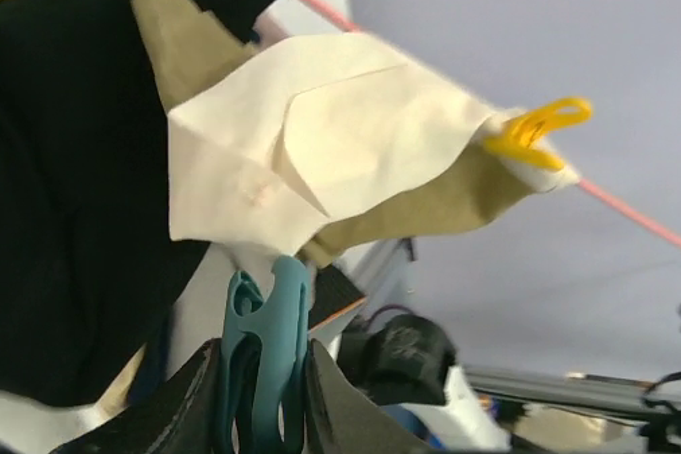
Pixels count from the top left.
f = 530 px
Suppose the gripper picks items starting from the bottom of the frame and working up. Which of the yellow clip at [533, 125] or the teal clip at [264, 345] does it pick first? The teal clip
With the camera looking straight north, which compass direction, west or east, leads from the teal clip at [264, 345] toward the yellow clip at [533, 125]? East
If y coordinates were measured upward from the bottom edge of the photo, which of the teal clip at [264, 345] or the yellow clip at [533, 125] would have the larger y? The yellow clip
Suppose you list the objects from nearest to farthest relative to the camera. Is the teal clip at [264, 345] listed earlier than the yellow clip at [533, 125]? Yes
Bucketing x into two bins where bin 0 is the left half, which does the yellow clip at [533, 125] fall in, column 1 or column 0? Column 1
